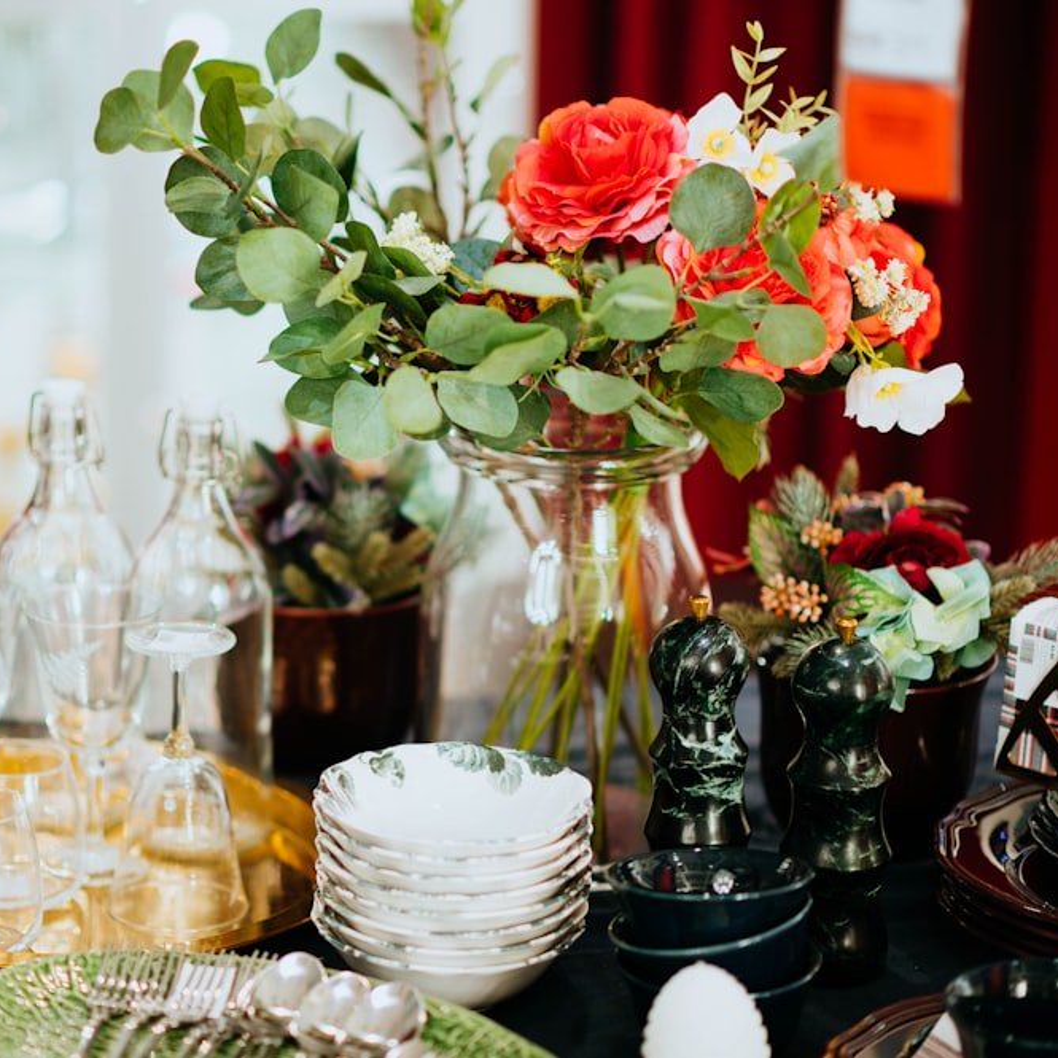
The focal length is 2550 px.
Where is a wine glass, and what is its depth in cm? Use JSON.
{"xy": [178, 815], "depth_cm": 160.6}
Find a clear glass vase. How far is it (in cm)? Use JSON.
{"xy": [564, 599], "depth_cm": 166.0}
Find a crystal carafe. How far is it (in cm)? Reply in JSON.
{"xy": [213, 594], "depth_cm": 177.4}
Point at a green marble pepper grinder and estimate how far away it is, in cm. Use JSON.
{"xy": [844, 802], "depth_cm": 150.1}
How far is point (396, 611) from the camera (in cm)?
188.5
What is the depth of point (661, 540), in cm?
167.7
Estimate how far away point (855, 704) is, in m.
1.484
